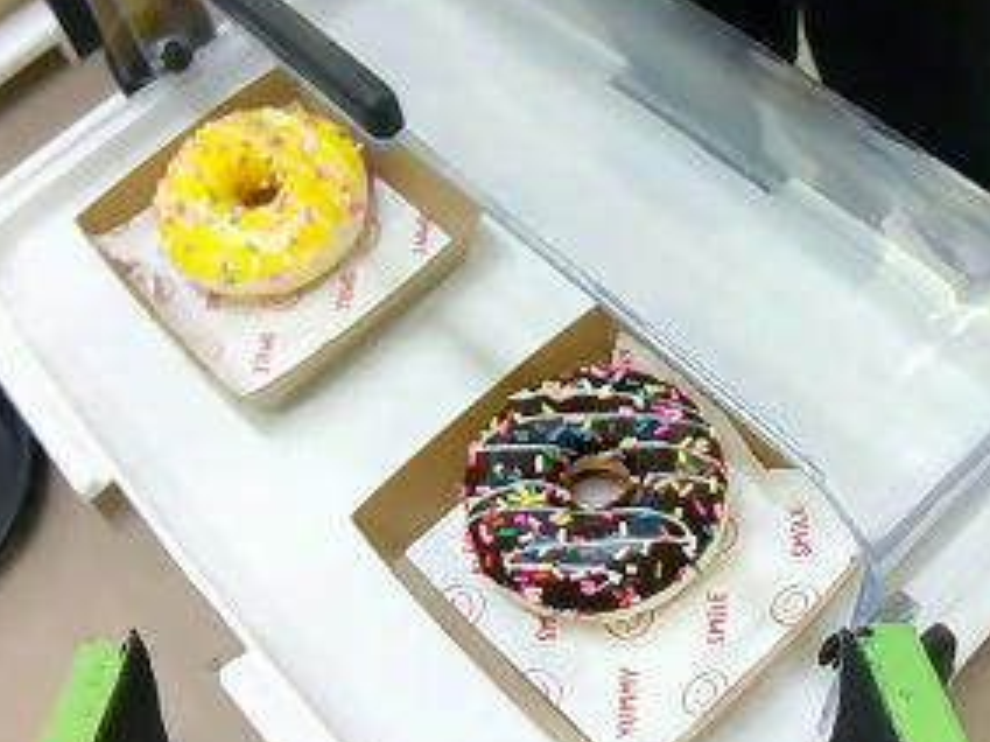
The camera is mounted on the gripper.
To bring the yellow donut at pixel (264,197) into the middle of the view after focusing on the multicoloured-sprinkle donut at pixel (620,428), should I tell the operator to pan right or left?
left
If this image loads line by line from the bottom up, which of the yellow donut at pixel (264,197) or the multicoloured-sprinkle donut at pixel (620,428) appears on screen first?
the multicoloured-sprinkle donut
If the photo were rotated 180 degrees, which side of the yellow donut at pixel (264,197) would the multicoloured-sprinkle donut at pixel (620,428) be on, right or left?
left
